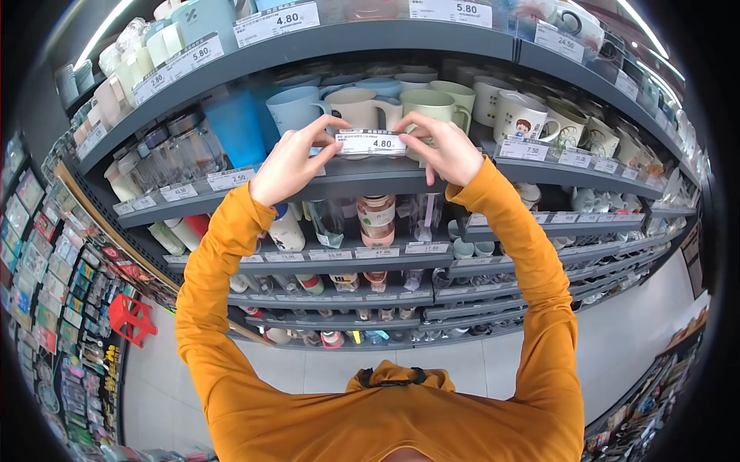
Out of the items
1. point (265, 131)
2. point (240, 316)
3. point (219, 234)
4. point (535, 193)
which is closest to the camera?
point (219, 234)

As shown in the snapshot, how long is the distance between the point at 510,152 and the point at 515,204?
0.12 m

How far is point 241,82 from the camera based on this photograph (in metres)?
0.37

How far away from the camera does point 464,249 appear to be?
0.59 metres

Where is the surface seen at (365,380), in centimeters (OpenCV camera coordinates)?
(2.2, 35.9, 51.0)

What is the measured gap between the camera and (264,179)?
25.3 cm

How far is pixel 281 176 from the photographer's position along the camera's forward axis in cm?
25.3

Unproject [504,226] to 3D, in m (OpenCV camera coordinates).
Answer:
(0.193, -0.012, 0.265)

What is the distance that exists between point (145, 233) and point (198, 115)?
1.533 ft

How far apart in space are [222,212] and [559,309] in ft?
1.55

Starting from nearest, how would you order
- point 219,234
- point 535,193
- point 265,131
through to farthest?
point 219,234
point 265,131
point 535,193

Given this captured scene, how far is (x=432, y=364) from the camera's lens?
1.41m

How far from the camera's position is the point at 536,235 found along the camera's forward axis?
0.796ft

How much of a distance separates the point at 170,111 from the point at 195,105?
12.3 cm

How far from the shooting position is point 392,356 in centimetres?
136.5

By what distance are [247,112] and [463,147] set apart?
32.3 centimetres

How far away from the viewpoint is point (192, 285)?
241 millimetres

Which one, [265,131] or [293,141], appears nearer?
[293,141]

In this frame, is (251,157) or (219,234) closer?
(219,234)

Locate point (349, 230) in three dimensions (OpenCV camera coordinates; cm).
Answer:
(-1.9, -1.5, 59.3)

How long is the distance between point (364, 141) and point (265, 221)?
17.2 centimetres

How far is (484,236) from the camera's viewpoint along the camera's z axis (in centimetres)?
45.1

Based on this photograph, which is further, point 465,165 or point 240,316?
point 240,316
